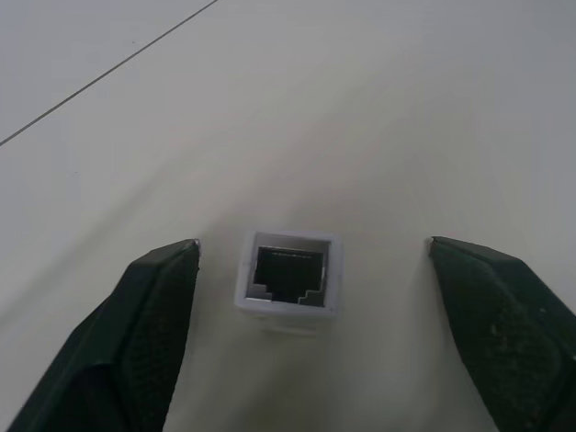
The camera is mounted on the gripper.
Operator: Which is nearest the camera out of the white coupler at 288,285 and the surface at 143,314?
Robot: The surface at 143,314.
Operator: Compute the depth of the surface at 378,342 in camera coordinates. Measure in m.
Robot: 0.098 m.
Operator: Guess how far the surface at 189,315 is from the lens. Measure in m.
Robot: 0.084 m.
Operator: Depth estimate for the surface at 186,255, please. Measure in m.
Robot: 0.086 m.
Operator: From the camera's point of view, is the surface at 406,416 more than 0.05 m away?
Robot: Yes.
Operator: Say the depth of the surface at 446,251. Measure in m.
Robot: 0.090 m.
